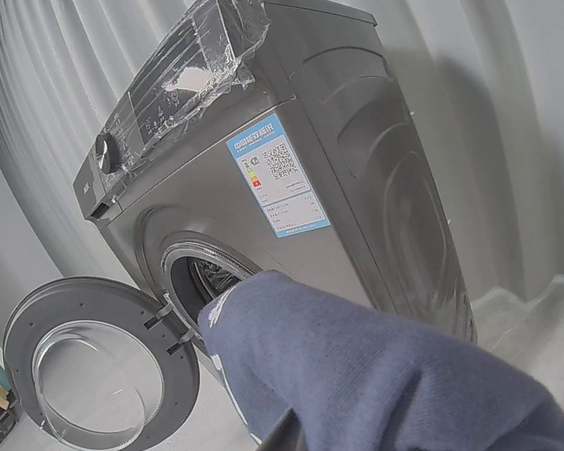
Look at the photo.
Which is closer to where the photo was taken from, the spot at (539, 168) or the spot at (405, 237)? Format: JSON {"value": "spot at (405, 237)"}
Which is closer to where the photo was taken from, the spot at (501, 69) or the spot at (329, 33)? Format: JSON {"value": "spot at (329, 33)"}
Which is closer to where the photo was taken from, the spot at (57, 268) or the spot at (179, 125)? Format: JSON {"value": "spot at (179, 125)"}
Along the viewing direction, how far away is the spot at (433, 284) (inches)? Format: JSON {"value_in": 17.1}
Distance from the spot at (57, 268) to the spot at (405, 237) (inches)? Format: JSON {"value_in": 175.3}
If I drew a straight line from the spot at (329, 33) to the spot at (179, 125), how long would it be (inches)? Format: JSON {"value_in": 8.2}
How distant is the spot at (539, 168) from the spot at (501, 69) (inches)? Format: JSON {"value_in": 10.3}
